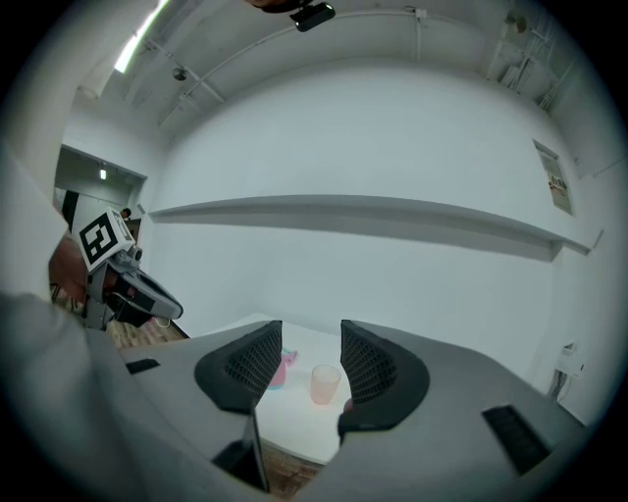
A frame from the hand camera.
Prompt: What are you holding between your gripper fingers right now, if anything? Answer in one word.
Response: Nothing

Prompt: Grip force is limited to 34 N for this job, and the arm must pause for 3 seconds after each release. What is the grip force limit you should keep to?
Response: You should keep your grip force to no more than 34 N.

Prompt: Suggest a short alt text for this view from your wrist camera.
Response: Open gripper facing a white table with pinkish cups

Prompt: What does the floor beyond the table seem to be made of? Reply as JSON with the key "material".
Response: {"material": "wood"}

Prompt: Which one's further back, the cup seen at column 324, row 383 or the surface at column 335, row 185?
Response: the surface at column 335, row 185

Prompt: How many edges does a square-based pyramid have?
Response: Eight edges

